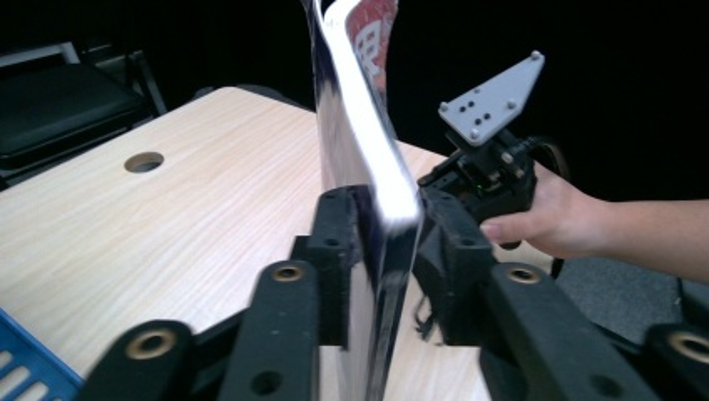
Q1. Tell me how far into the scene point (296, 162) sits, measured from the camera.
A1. Maybe 516 millimeters.

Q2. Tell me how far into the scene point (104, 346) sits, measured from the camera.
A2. Maybe 304 millimeters.

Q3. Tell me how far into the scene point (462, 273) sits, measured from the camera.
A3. Maybe 75 millimeters.

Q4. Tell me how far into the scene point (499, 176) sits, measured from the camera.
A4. Maybe 268 millimeters.

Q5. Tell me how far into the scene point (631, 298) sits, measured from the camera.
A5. Maybe 1185 millimeters.

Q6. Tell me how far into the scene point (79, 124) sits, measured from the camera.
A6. Maybe 970 millimeters.

